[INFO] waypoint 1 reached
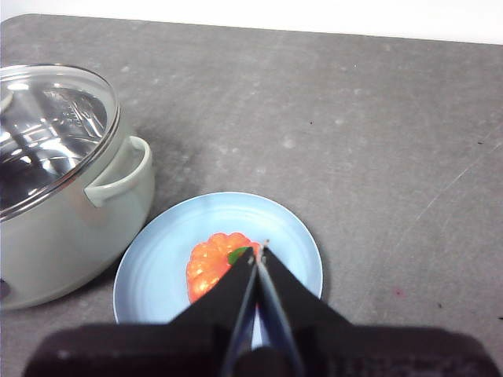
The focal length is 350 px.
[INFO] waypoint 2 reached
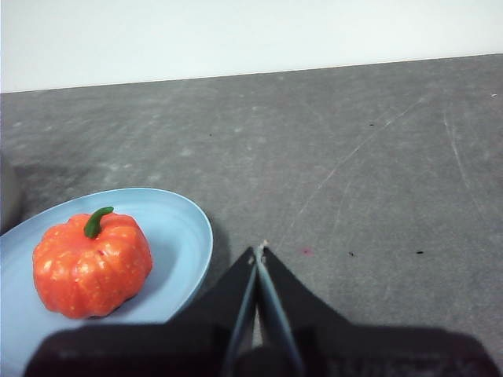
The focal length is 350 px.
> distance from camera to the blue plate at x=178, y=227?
33.3 centimetres.
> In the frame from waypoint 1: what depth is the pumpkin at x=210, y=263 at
31.1 centimetres.
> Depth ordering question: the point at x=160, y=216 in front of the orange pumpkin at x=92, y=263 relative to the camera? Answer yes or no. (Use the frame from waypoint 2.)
No.
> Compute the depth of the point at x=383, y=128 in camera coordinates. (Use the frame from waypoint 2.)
46.8 centimetres.
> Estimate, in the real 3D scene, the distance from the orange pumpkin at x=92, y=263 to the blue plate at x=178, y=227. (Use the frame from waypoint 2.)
10.5 centimetres.
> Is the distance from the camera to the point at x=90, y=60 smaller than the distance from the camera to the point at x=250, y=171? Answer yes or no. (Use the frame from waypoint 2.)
No.
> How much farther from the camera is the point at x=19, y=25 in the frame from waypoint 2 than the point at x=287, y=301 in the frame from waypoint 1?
64.0 centimetres.
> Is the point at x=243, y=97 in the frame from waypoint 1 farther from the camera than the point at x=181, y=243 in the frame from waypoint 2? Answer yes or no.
Yes.
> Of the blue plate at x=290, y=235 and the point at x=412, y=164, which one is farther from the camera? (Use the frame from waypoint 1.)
The point at x=412, y=164.
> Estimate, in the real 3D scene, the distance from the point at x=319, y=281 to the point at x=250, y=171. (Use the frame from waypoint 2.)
17.9 centimetres.
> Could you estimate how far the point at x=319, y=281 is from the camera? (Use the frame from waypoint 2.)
27.1 centimetres.
